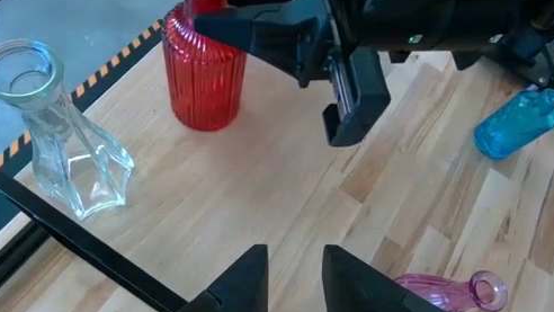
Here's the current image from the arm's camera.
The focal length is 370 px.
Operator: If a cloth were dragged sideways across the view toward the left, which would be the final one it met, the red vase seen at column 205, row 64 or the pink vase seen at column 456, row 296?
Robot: the red vase
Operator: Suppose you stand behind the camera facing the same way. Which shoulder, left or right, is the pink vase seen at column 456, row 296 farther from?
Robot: left
